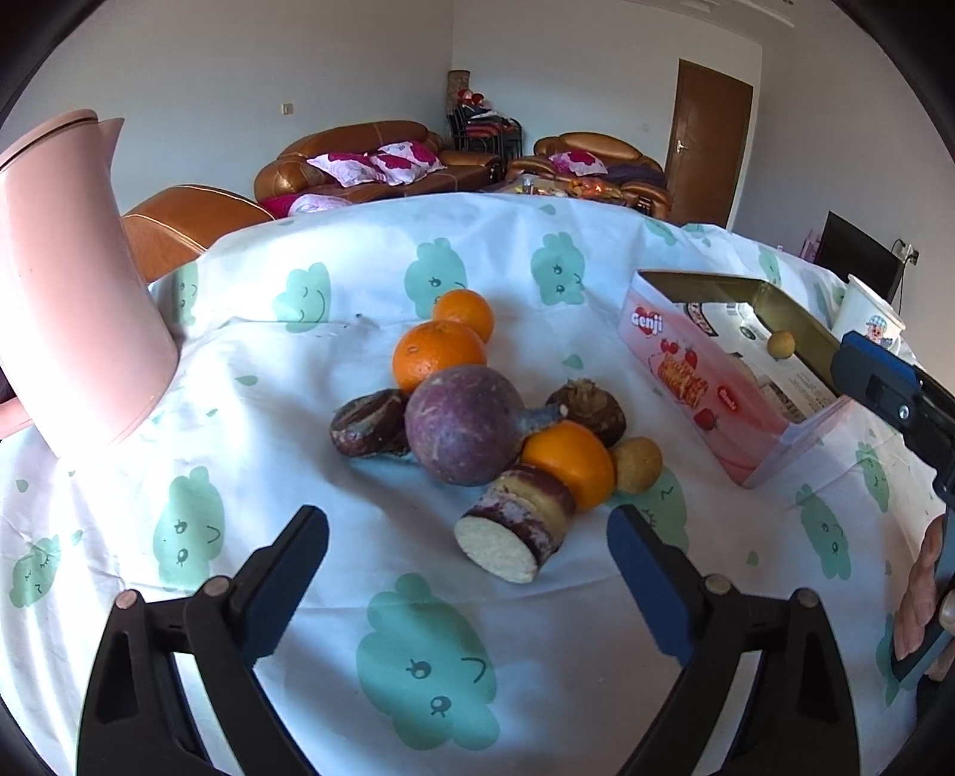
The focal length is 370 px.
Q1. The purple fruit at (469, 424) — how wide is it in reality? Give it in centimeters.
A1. From the image, the width of the purple fruit at (469, 424) is estimated at 4.6cm.

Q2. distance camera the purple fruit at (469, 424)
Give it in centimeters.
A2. In this image, the depth of the purple fruit at (469, 424) is roughly 12.6cm.

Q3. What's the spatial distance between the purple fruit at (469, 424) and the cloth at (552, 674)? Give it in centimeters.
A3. The straight-line distance between the purple fruit at (469, 424) and the cloth at (552, 674) is 9.3cm.

